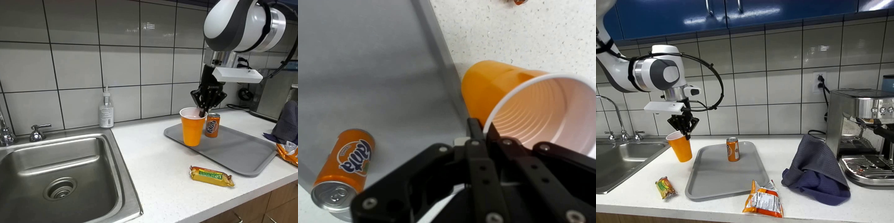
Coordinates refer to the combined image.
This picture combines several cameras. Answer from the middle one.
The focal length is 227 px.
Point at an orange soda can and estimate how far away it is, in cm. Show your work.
Location: (344, 168)
Endpoints: (326, 209), (366, 131)
Size in the image = √((366 - 326)² + (209 - 131)²) = 88 px
Physical size ≈ 11.5 cm
Distance from the camera = focal length × physical size / size in the image = 227 × 11.5 / 88 = 29.7 cm
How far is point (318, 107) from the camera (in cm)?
32.1
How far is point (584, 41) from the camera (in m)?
0.303
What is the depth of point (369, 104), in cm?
32.4
